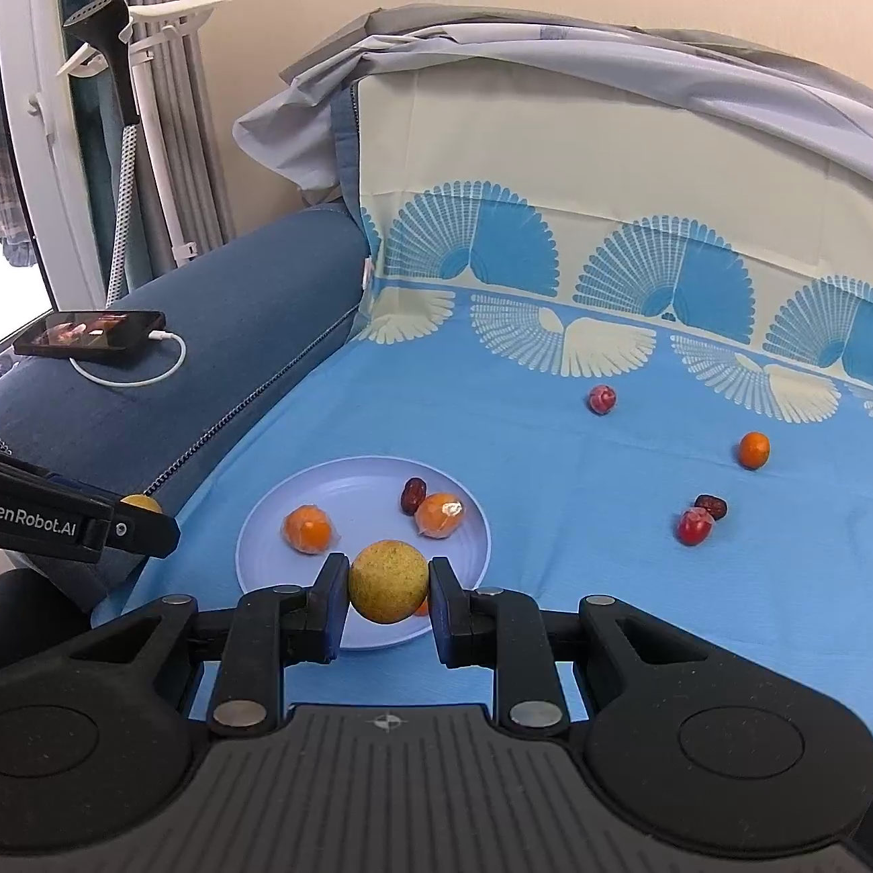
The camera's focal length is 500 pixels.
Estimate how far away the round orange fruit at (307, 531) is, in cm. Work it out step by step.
Physical size ≈ 3.7 cm
Edges: (288, 542), (329, 519)
Size in the image = √((329 - 288)² + (542 - 519)²) = 47 px
Depth = focal length × physical size / size in the image = 500 × 3.7 / 47 = 39.4 cm
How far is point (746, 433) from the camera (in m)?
0.42
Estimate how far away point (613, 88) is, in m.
0.49
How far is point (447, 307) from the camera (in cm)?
71.5
